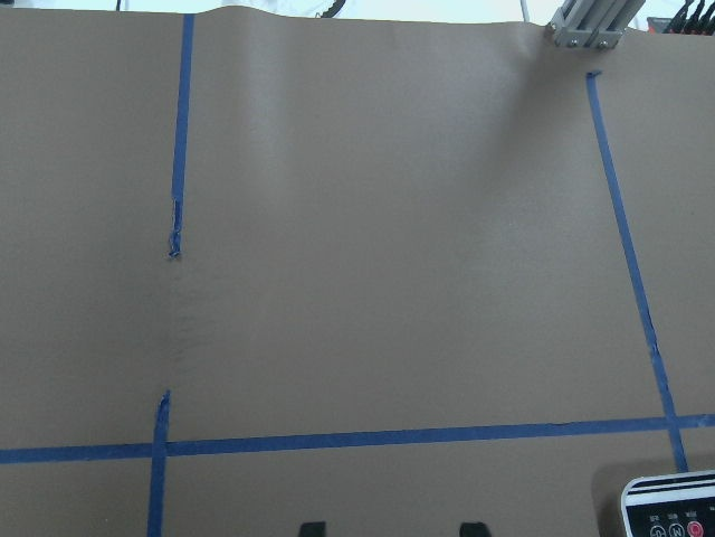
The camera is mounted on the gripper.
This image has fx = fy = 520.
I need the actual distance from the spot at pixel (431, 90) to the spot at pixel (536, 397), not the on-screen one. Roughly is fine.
Around 12 inches
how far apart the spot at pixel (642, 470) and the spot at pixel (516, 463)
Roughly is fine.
Around 4 inches
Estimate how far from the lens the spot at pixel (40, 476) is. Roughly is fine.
Around 14 inches
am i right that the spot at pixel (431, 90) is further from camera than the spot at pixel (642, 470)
Yes
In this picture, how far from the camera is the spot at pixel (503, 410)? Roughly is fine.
Around 16 inches
